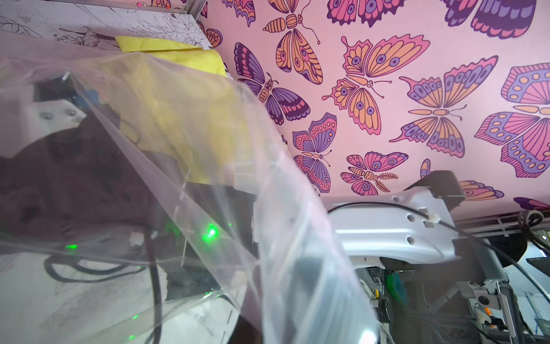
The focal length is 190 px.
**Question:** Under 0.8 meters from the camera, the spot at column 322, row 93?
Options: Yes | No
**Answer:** Yes

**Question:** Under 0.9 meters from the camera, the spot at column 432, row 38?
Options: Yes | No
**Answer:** Yes

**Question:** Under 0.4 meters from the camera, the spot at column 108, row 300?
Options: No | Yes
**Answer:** Yes

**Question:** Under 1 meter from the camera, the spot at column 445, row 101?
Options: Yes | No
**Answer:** Yes

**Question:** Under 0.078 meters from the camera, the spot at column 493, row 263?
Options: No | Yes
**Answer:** No

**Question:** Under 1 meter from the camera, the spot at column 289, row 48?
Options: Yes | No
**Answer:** Yes

